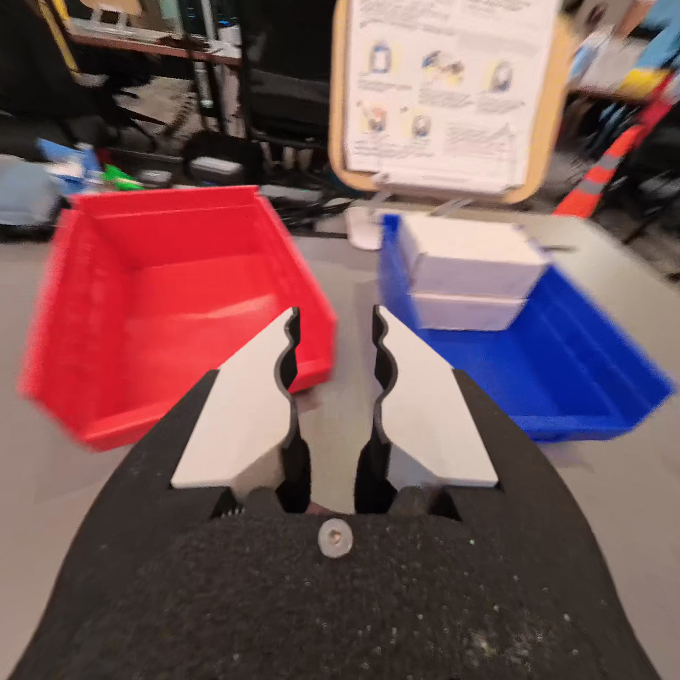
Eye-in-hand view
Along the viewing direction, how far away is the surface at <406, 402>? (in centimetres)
8 centimetres.
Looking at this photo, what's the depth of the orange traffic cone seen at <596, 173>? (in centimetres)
151 centimetres.
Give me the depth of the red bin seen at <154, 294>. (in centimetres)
38 centimetres.
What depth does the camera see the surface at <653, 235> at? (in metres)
2.29 metres.
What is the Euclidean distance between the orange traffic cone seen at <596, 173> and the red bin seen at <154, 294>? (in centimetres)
213 centimetres.
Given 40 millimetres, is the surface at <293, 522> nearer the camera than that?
No.
